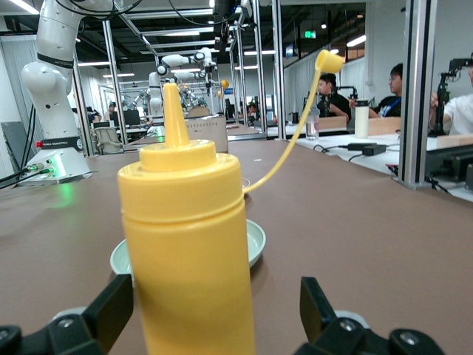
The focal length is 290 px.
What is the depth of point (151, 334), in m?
0.136
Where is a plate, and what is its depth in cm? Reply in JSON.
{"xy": [120, 264], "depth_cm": 34.4}
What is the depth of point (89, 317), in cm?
11.3
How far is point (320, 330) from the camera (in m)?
0.113
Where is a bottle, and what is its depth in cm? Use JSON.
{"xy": [181, 195], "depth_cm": 11.3}
